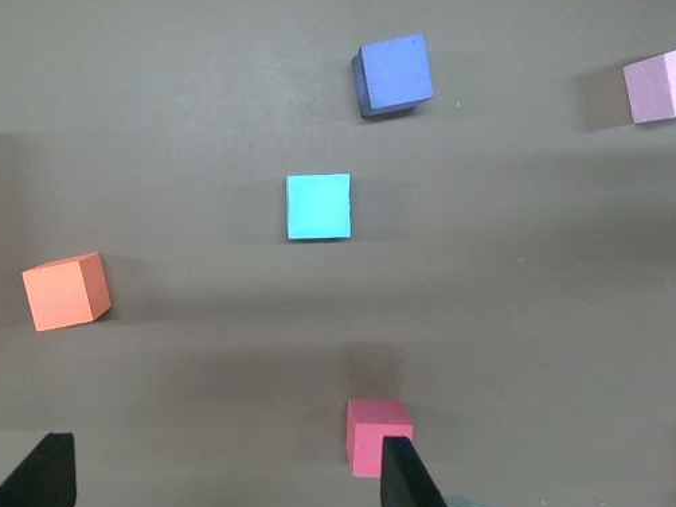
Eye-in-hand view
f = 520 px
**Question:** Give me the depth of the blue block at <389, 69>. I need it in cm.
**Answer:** 48 centimeters

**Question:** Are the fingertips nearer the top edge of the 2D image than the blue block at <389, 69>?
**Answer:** no

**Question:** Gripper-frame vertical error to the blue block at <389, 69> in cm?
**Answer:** up 20 centimeters

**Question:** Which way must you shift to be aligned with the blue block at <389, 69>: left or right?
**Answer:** right

